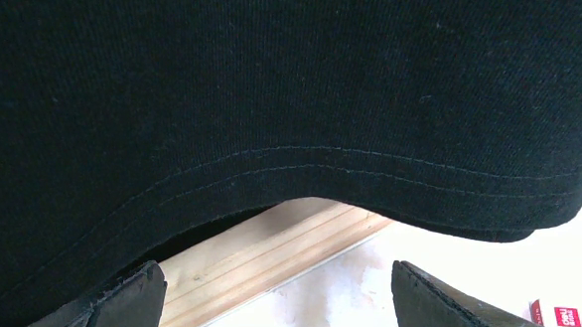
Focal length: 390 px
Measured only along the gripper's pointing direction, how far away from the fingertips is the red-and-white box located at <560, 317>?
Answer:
0.006m
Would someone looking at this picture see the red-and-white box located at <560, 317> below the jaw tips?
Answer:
yes
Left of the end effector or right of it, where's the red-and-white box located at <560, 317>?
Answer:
right
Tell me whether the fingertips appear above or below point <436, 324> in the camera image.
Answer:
above
